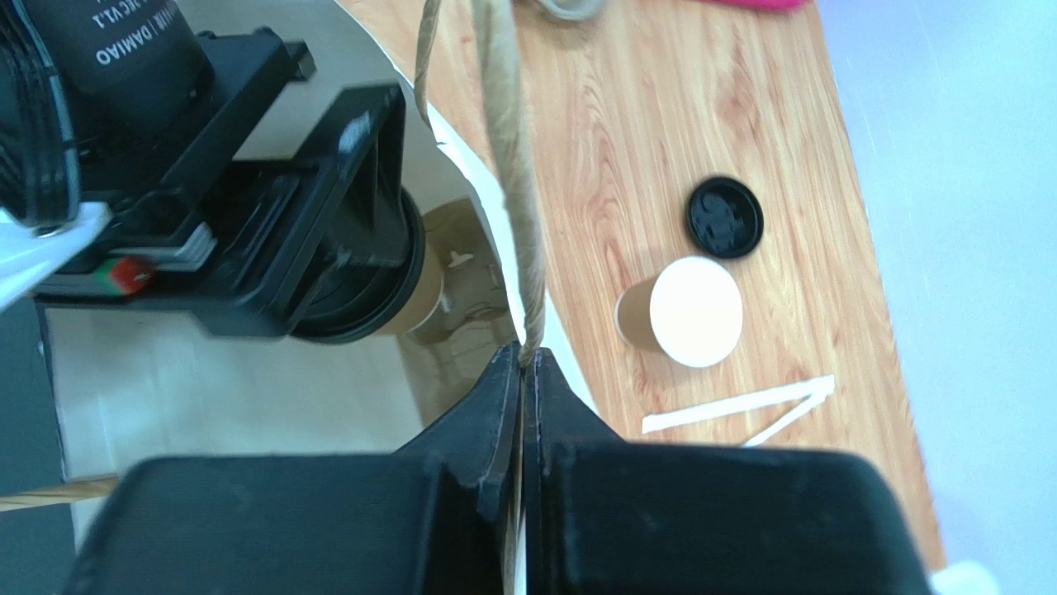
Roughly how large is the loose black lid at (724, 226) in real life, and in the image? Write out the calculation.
True size ≈ 8.7 cm
Edges: (724, 177), (724, 259)
Size in pixels = 259 - 177 = 82 px
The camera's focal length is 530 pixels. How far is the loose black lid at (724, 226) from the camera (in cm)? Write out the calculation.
Distance from the camera = focal length × true size / size in pixels = 530 × 8.7 / 82 = 56.2 cm
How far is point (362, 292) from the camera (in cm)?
23.2
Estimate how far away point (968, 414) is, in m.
0.564
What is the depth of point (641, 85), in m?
0.553
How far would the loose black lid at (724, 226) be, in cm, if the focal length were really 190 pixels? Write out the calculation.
Distance from the camera = focal length × true size / size in pixels = 190 × 8.7 / 82 = 20.2 cm
